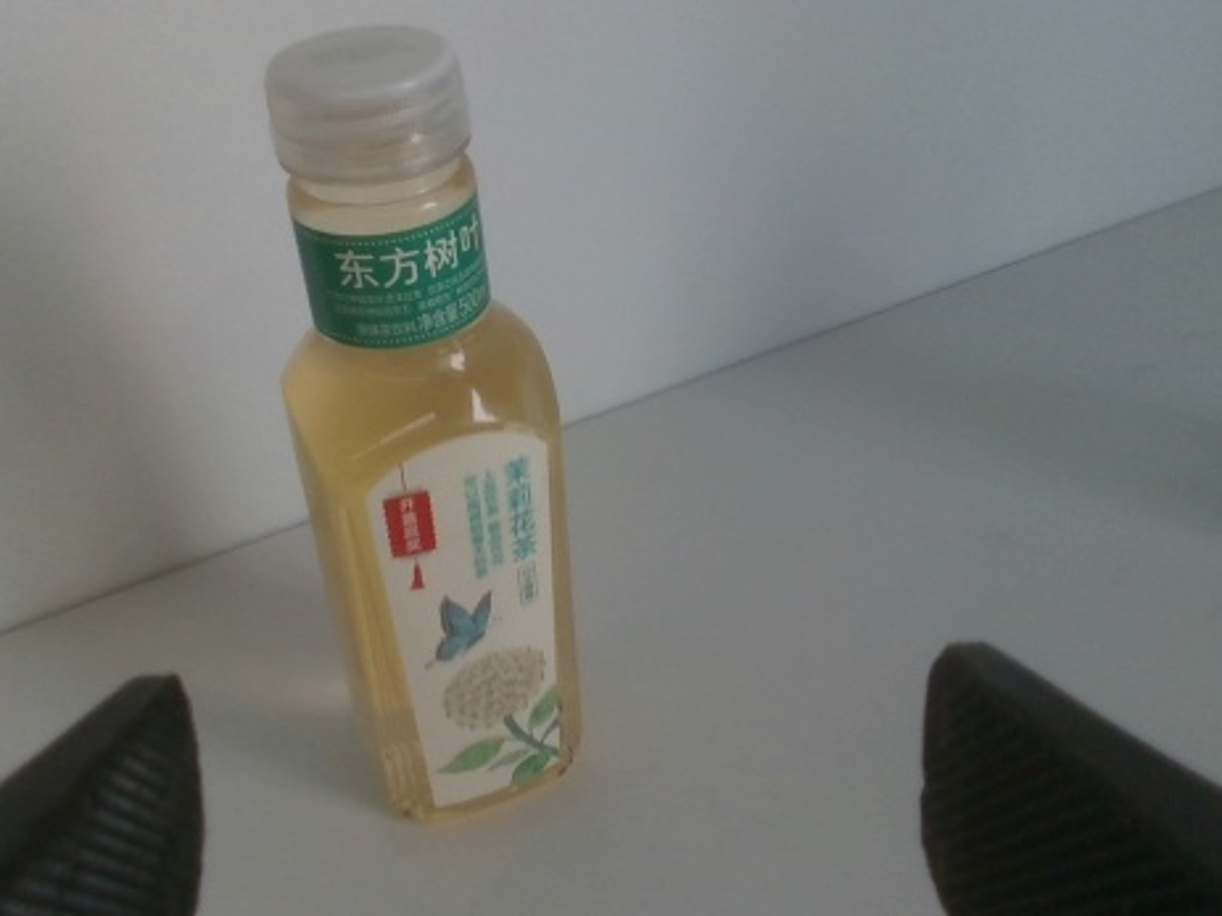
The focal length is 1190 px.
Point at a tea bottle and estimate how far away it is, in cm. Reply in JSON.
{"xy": [420, 442], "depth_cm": 25.3}
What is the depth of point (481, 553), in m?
0.274
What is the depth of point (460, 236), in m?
0.239
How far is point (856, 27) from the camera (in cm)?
43.2
